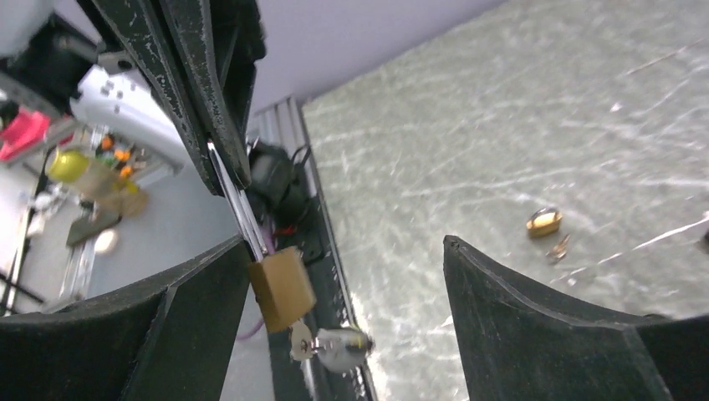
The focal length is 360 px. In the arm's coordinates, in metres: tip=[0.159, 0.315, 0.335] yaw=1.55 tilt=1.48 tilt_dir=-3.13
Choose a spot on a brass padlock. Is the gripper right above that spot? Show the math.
Brass padlock: at (279, 277)
Spot straight below the gripper: (462, 372)
Offset right in the picture ≈ -0.020 m
Offset up in the picture ≈ -0.017 m (as if seen from straight overhead; perspective puts the point's pixel above the landing spot)
Picture right, in the arm's axes = (cos(yaw), sin(yaw)) = (cos(1.55), sin(1.55)) = (0.021, 1.000)
Picture up, in the arm's axes = (-sin(yaw), cos(yaw)) = (-1.000, 0.021)
Move = offset right × picture right + offset up × picture up = -0.020 × (0.021, 1.000) + (-0.017) × (-1.000, 0.021) = (0.017, -0.020) m
Goal = tip + move = (0.159, 0.315) + (0.017, -0.020) = (0.176, 0.295) m
Length of the move = √(0.017² + (-0.020)²) = 0.026 m
Lined up (within 0.02 m)? 0.026 ≥ 0.02, so no
